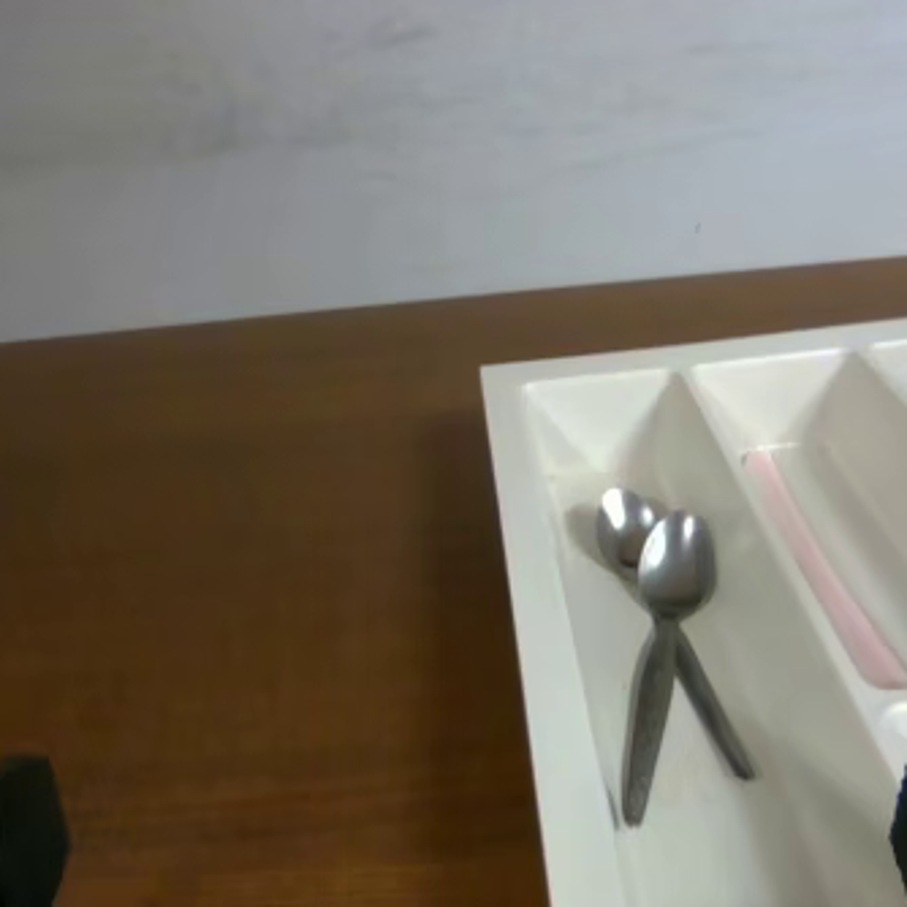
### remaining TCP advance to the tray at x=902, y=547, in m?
0.239 metres

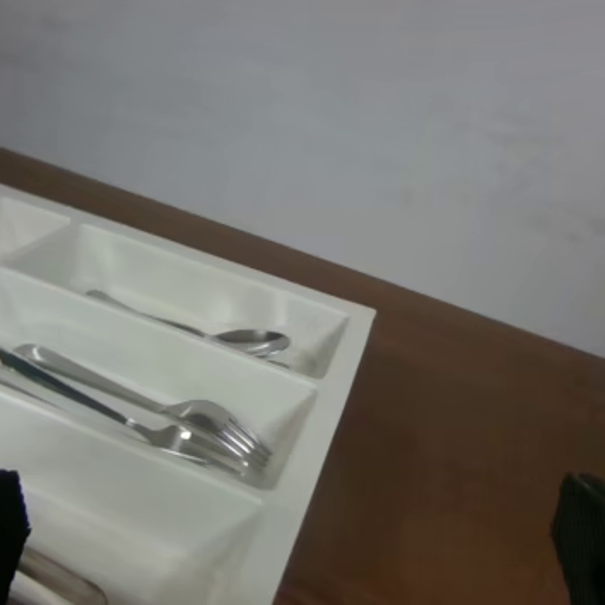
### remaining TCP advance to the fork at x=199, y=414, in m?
0.217 metres

